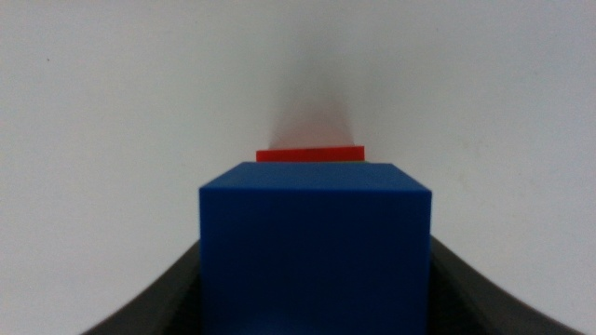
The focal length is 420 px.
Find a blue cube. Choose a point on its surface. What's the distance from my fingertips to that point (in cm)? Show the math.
Where the fingertips would meet: at (317, 283), depth ≈ 11.9 cm
Blue cube: at (315, 227), depth ≈ 9.9 cm
Ahead = object depth - fingertip depth = 9.9 - 11.9 = -2.0 cm
Right of the fingertips ≈ -0.2 cm
Down from the fingertips ≈ -1.8 cm
Straight-line distance = sqrt(ahead^2 + right^2 + down^2) = sqrt((-2.0)^2 + (-0.2)^2 + (-1.8)^2) = 2.7 cm
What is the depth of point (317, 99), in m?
0.23
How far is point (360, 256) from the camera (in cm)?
9.9
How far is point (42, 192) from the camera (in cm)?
22.8
